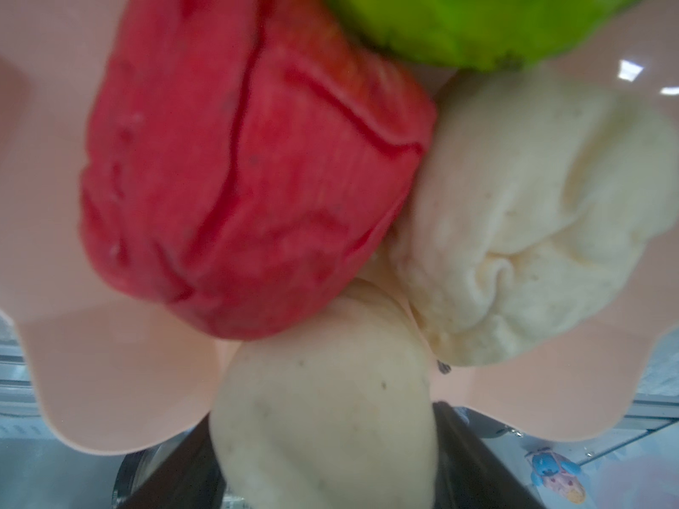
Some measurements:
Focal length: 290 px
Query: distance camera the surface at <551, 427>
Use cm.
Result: 12 cm
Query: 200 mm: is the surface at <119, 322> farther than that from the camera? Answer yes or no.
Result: No
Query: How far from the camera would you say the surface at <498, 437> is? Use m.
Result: 0.31 m
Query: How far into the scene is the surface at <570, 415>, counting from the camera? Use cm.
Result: 12 cm
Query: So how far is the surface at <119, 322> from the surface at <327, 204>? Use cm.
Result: 9 cm
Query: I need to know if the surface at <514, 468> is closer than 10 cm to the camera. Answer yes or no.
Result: No
